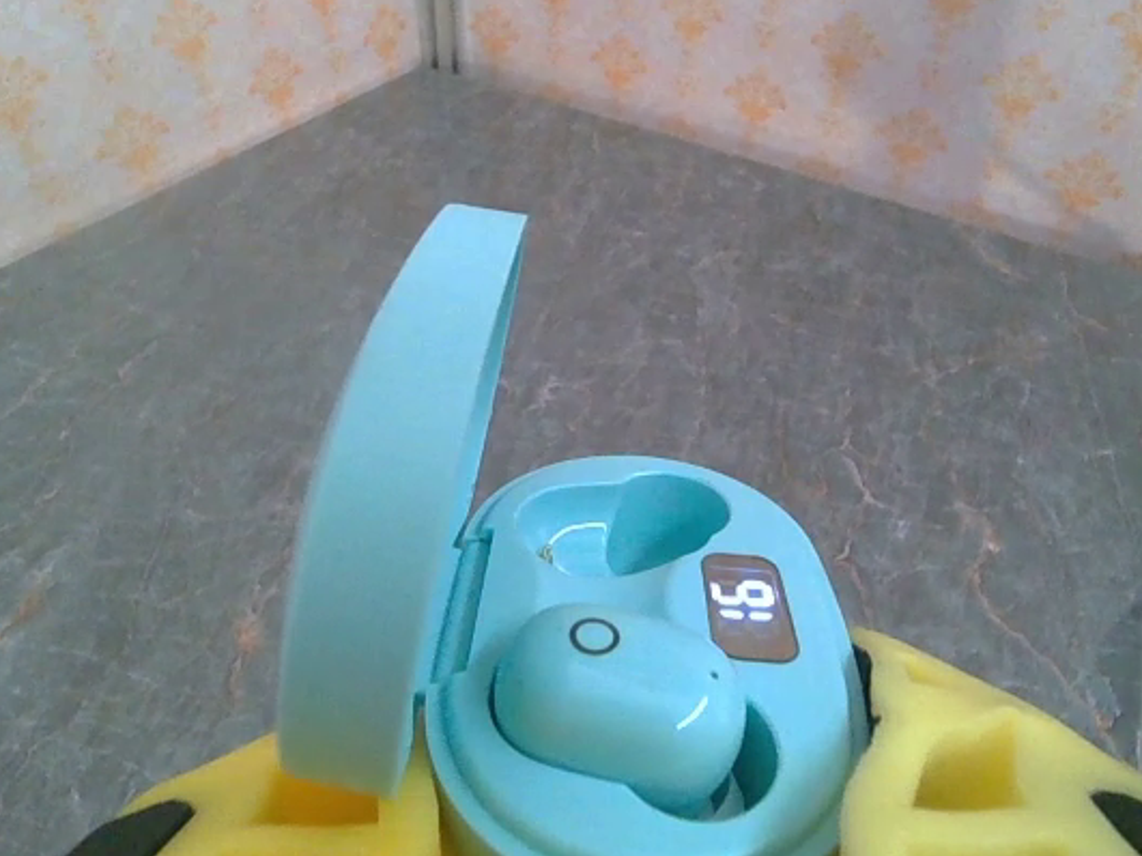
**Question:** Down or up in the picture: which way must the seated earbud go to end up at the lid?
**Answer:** up

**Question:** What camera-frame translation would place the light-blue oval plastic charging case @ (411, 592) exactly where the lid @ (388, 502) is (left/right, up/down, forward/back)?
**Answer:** 0.2 centimeters to the left / 0.6 centimeters up / 0.0 centimeters forward

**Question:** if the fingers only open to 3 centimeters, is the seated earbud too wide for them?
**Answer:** no

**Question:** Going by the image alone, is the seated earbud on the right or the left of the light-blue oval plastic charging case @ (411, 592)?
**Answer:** right

